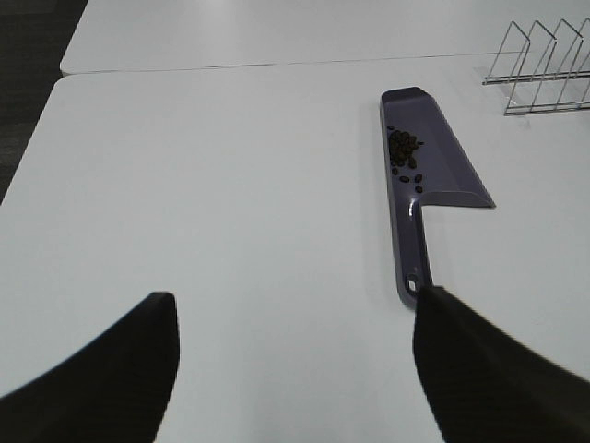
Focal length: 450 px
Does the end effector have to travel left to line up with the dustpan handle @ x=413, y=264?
No.
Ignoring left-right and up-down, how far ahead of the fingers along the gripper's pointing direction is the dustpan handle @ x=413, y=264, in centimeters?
Roughly 28.2 centimeters.
